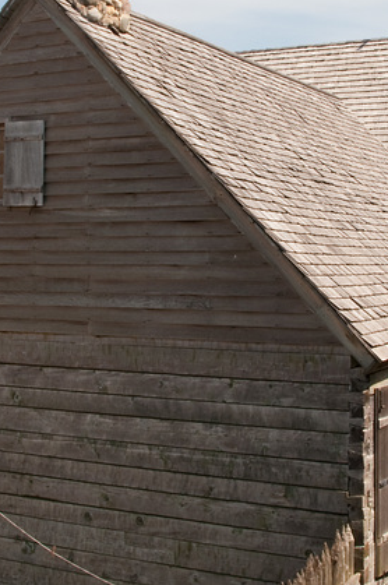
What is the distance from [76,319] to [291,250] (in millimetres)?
2763

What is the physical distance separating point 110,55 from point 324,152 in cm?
445

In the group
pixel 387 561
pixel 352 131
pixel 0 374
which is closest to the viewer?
pixel 387 561

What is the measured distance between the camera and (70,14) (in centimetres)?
1002

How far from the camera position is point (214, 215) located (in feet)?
30.5

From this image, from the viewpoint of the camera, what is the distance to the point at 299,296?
347 inches

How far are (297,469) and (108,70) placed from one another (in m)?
4.56

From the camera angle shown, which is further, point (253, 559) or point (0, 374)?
point (0, 374)

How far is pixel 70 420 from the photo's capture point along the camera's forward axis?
34.0 feet

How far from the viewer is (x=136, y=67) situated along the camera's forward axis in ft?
33.2

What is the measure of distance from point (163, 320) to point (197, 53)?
4.72 m

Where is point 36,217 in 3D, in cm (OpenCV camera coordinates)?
(-176, -86, 1054)

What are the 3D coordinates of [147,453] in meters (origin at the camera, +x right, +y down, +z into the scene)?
(-0.47, 1.63, 9.81)

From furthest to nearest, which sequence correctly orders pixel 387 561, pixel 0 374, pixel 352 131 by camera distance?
pixel 352 131 → pixel 0 374 → pixel 387 561

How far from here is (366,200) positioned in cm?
1252

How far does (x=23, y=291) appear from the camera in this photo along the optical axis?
1071 cm

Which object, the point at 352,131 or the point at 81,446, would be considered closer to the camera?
the point at 81,446

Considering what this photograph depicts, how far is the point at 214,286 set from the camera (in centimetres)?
935

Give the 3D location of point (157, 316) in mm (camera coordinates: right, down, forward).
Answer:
(-378, 234, 9745)

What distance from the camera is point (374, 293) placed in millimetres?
9466

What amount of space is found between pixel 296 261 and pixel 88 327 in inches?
106

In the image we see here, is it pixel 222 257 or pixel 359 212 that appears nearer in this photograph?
pixel 222 257

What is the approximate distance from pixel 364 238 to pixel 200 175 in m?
2.56
